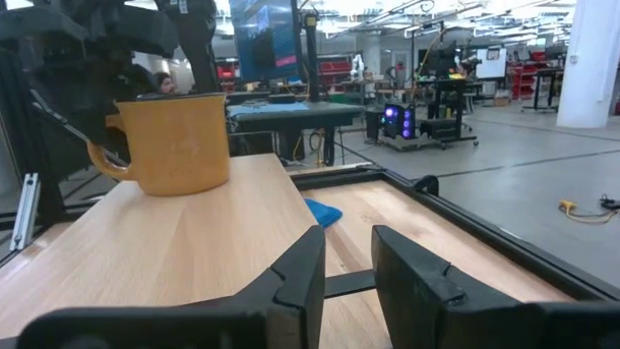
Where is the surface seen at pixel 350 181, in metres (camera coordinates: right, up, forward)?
(0.100, -0.018, 0.817)

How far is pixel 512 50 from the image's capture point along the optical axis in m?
5.45

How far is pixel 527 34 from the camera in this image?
5348 mm

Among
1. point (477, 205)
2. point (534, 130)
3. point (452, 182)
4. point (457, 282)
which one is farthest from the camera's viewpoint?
point (534, 130)

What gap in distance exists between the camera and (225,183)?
372 millimetres

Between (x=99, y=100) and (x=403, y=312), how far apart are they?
352 mm

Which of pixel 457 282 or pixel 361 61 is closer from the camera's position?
pixel 457 282

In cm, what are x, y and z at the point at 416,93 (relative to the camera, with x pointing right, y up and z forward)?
(156.2, 119.4, 481.8)

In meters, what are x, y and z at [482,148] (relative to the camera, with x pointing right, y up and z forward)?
(2.353, 0.361, 4.438)

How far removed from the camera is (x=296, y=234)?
0.24 metres

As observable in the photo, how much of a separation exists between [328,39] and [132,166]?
5183mm

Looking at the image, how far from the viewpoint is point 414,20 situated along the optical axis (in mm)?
5177

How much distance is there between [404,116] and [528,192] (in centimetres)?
202.0

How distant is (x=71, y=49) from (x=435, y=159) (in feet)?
13.71

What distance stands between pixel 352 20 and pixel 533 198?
3654 millimetres

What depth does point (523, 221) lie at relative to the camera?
241.7 cm

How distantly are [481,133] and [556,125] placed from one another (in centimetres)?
134.2

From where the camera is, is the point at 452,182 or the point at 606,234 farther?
the point at 452,182

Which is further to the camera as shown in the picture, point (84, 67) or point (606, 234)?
point (606, 234)

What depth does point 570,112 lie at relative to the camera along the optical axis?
4.81 meters

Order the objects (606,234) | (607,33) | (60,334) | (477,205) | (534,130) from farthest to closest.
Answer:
(534,130) → (607,33) → (477,205) → (606,234) → (60,334)

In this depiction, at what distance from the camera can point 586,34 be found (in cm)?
448.6

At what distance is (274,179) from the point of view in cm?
37.8
